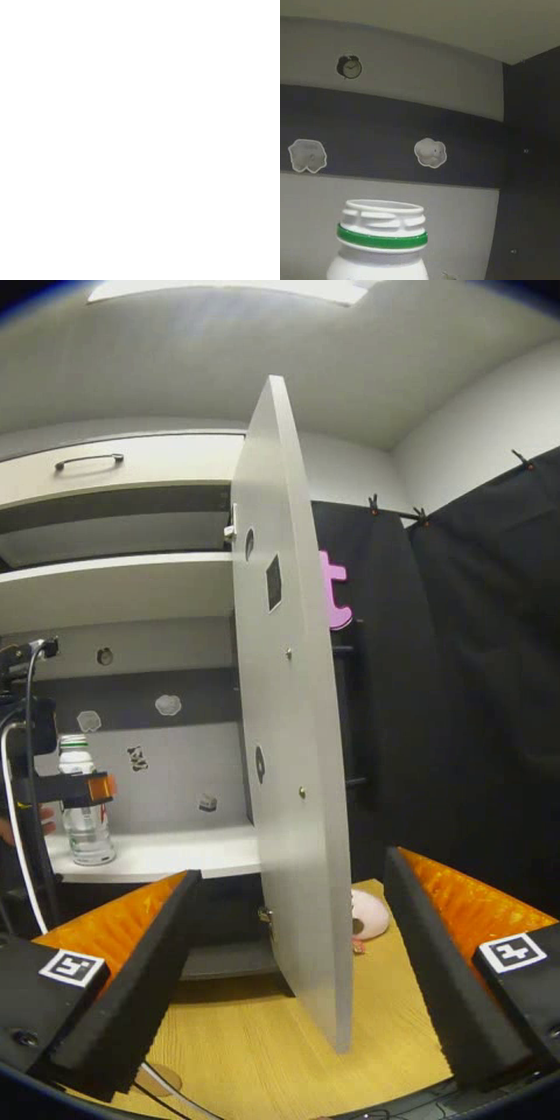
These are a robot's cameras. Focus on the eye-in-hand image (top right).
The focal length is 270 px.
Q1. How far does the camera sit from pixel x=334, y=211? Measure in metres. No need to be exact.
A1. 0.29 metres.

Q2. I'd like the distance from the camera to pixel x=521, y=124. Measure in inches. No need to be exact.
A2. 15 inches.

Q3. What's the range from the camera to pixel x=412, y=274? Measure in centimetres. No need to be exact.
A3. 9 centimetres.

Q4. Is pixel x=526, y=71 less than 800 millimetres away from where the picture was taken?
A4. Yes.

